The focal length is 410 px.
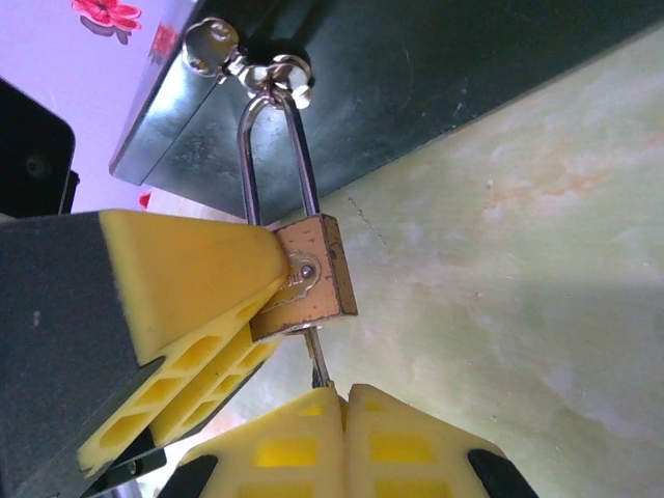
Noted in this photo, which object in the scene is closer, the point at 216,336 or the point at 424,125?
the point at 216,336

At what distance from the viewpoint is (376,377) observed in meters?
0.15

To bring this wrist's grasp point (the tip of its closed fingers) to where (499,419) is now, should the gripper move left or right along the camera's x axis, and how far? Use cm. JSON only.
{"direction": "right", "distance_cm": 4.2}

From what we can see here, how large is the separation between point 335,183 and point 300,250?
3.71 inches

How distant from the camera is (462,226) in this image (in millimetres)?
133

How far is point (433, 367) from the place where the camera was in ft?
0.42

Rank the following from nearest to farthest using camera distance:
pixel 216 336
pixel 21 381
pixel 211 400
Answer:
pixel 21 381
pixel 216 336
pixel 211 400

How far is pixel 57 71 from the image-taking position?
0.63 m

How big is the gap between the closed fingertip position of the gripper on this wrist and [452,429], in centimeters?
3.0

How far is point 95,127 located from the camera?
0.66m

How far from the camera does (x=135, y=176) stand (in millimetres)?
200

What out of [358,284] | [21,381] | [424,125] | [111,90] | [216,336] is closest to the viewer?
[21,381]

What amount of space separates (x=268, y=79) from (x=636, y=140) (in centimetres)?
9.7

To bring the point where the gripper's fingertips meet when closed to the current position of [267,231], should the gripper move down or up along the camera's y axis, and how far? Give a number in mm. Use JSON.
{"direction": "up", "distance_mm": 41}

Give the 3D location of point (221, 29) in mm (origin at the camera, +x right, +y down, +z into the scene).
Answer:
(-30, -58, 106)

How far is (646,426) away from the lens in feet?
0.27

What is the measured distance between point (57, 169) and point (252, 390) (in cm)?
13.9

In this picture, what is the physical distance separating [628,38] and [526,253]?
0.06m

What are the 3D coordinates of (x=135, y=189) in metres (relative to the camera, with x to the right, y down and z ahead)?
(-0.343, -0.104, 0.690)

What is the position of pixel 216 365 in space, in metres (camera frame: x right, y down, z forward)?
(-0.032, 0.031, 0.109)

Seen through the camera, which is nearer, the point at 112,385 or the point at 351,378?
the point at 112,385

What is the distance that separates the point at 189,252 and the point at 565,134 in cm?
10.4

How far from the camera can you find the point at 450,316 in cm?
12.8

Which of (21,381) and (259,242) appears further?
(259,242)

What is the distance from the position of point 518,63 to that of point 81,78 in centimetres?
74.1

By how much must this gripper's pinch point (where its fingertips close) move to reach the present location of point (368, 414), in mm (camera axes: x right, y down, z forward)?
(5, -5, -16)

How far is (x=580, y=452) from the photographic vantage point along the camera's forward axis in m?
0.09
